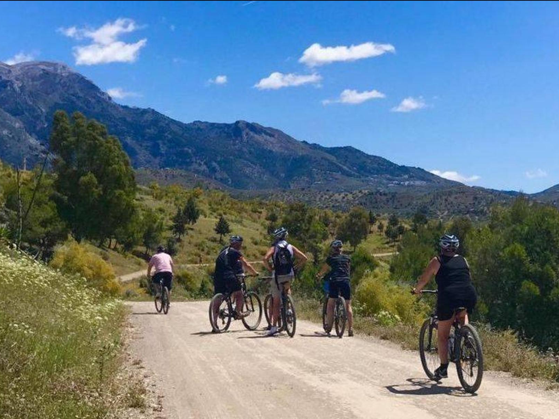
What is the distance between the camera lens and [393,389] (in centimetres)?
780

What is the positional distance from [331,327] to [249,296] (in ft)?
6.31

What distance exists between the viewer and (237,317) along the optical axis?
43.2ft

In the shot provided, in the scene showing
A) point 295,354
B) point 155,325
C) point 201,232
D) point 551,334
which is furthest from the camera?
point 201,232

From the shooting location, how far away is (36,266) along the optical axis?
14436 millimetres

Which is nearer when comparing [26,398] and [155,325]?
[26,398]

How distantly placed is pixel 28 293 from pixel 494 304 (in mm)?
42194

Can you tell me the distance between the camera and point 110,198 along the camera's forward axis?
48.0m

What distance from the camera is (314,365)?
368 inches

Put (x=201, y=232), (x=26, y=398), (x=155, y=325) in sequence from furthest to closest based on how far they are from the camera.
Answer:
(x=201, y=232)
(x=155, y=325)
(x=26, y=398)

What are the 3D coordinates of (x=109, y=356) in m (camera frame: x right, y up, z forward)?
(-2.17, -1.87, 8.03)

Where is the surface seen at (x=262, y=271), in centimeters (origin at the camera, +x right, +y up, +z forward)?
(-131, -491, 4983)

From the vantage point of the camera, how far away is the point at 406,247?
58169 millimetres

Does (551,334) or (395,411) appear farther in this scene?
(551,334)

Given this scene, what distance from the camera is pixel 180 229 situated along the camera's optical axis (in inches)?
2739

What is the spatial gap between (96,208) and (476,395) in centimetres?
4350

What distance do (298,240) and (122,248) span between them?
59.3 ft

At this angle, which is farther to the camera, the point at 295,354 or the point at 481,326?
the point at 481,326

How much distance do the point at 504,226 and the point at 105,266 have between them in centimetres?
4511

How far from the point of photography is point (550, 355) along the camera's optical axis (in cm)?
975

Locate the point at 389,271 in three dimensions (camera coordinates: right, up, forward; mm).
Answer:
(8438, -4723, 47634)

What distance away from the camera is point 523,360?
9.23 metres

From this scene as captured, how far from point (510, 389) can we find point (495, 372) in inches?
52.8
